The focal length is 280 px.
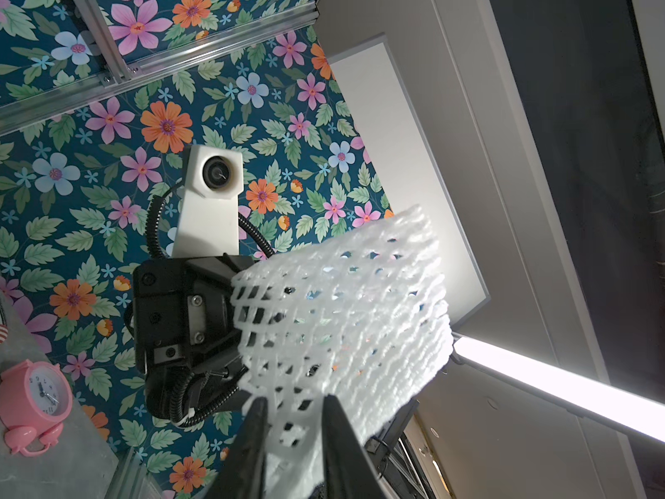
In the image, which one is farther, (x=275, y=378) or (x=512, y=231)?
(x=512, y=231)

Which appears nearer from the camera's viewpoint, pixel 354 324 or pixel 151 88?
pixel 354 324

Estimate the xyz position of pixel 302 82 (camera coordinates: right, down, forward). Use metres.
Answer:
(-0.088, -0.435, 0.778)

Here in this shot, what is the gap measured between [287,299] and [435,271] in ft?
0.217

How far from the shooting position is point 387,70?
3.095ft

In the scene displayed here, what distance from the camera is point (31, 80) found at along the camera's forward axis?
47.4 cm

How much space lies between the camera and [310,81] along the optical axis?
78.7 centimetres

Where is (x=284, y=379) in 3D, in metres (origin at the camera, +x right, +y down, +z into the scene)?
(-0.019, 0.047, 0.107)

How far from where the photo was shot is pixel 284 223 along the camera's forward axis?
77.1cm

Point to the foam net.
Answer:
[345, 310]

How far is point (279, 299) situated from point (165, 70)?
75.3cm

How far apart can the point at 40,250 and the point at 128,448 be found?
19.25 inches

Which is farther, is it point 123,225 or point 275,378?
point 123,225

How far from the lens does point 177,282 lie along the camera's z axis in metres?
0.161

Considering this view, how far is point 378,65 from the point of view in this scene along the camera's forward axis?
0.929 metres

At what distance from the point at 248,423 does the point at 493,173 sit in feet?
6.661

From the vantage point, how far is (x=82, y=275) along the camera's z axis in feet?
1.902

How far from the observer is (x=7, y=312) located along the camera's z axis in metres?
0.467
